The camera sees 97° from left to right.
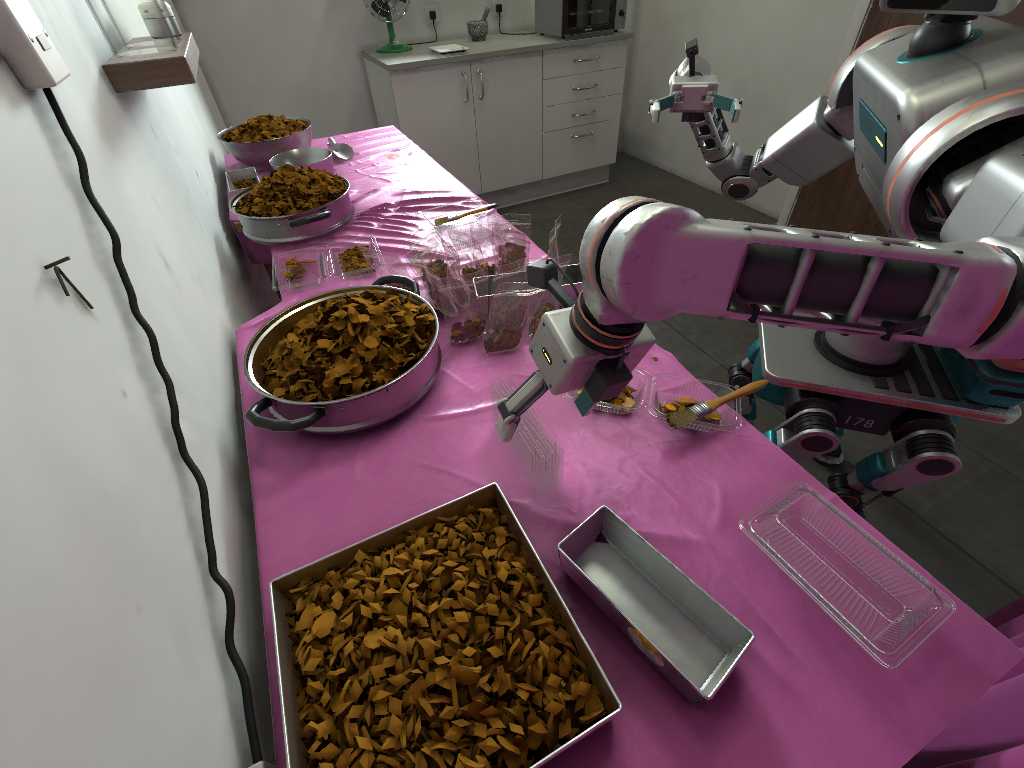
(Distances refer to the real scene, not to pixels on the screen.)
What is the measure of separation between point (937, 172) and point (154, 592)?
98.6 centimetres

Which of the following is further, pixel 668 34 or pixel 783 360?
pixel 668 34

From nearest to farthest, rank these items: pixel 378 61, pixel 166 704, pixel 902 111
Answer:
1. pixel 166 704
2. pixel 902 111
3. pixel 378 61

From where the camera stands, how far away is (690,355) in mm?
1940

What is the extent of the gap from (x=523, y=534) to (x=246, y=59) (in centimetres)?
314.9

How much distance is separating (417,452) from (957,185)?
2.510 feet

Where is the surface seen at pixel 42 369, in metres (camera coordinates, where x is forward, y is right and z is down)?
(0.342, -0.353, -0.011)

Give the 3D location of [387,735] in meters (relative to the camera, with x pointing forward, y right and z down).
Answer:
(0.399, -0.109, 0.309)

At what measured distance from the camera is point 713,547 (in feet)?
1.796

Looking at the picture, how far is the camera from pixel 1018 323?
29.2cm

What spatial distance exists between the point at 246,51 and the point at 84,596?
315.0 centimetres

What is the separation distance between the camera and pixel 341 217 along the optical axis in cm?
124.2

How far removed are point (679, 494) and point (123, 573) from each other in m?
0.580

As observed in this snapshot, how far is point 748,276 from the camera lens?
1.055 feet

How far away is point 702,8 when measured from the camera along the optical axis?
2.811 metres

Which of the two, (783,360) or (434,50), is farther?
(434,50)

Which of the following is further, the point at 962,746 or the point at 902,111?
the point at 902,111

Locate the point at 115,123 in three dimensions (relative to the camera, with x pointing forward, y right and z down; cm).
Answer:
(71.8, -62.6, -41.1)

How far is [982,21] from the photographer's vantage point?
28.20 inches

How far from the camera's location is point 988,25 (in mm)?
694

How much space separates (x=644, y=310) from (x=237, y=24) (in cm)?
317.2

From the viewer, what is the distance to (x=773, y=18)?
246.5 cm

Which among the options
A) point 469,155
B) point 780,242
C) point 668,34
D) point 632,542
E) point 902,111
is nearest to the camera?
point 780,242
